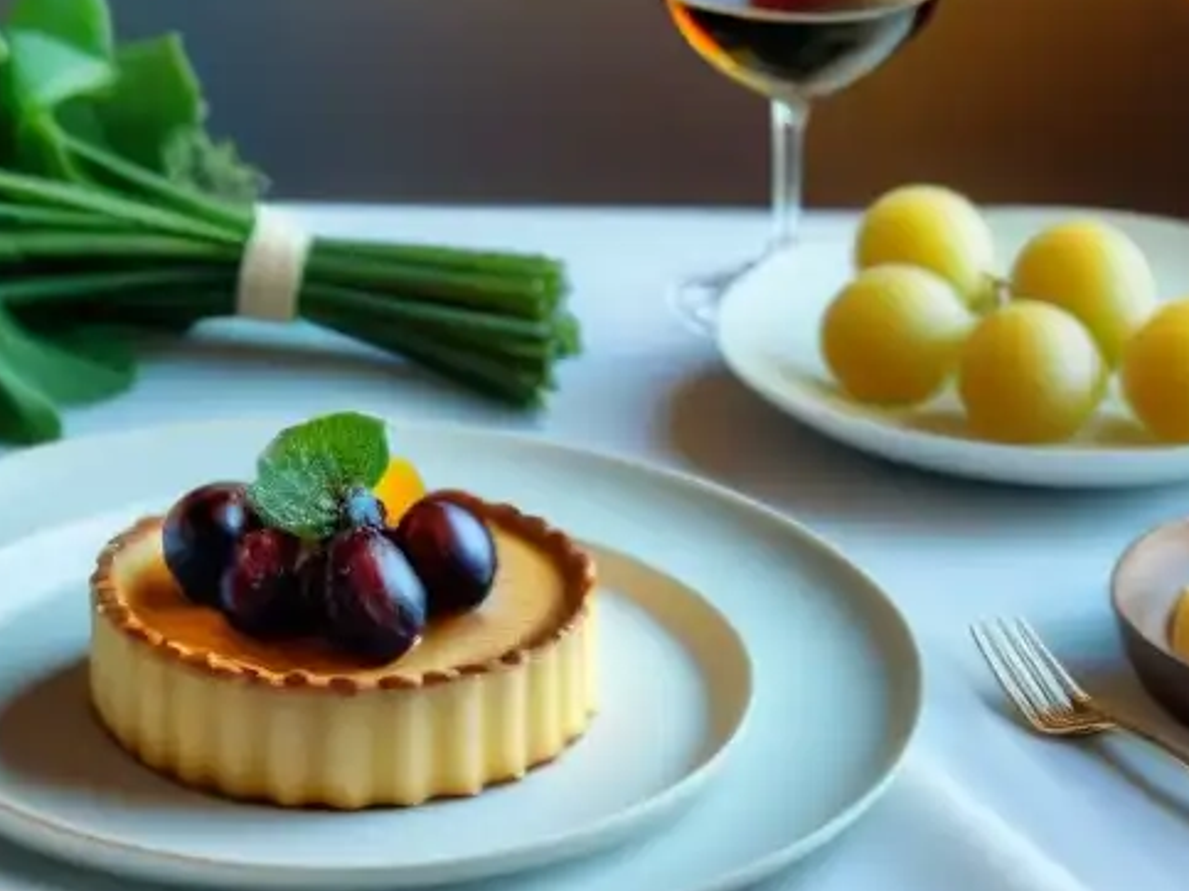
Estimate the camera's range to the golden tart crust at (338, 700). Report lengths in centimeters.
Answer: 97.9 centimeters from the camera.
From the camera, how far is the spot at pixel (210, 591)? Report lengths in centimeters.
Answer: The camera is 102.1 centimeters from the spot at pixel (210, 591).
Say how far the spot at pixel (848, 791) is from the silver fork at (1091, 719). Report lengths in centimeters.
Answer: Around 8.1 centimeters, point to point.
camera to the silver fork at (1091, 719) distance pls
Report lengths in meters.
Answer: 1.031 meters from the camera.
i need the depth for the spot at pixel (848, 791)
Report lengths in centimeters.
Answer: About 98.5 centimeters.
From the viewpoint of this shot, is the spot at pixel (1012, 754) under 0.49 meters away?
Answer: no
